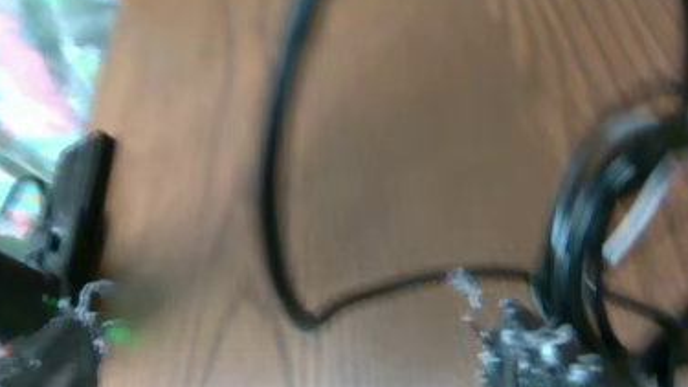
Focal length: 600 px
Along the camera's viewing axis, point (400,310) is 34.5cm out.
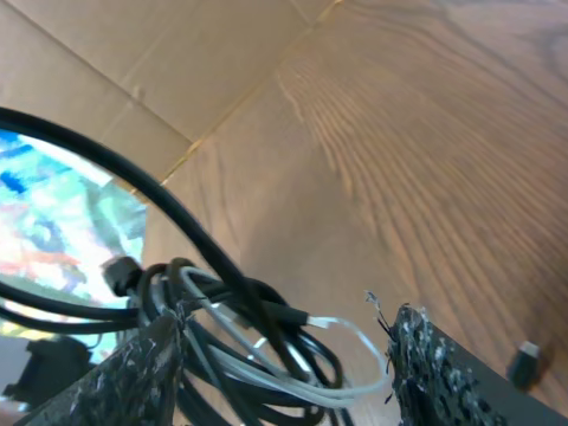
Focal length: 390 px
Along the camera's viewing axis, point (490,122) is 37.6cm out.
